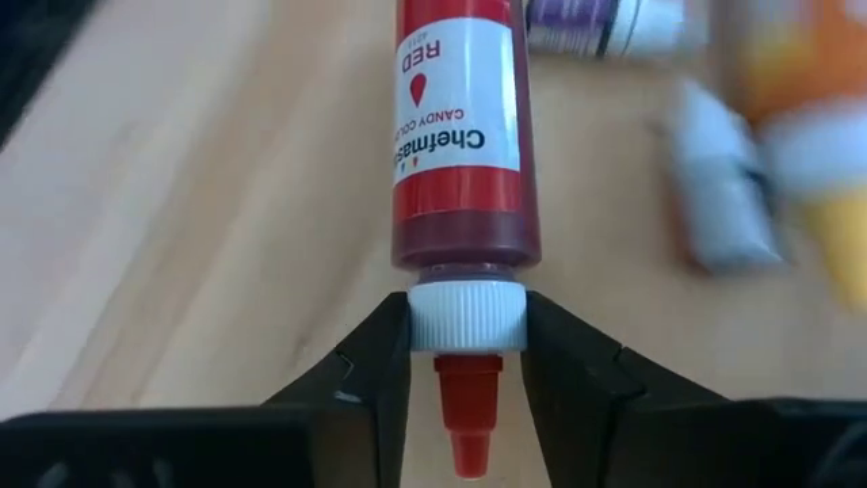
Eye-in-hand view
[request] Would shifting the red food coloring bottle @ [461, 151] to the right, in the camera's view, reduce its clearance from the orange bottle @ [813, 124]?
1. yes 2. no
[reply] 1
[request] If a hook dragged the orange bottle @ [813, 124] horizontally until it lined up with the picture's centre, would it move left or right?
1. right 2. left
[reply] 2
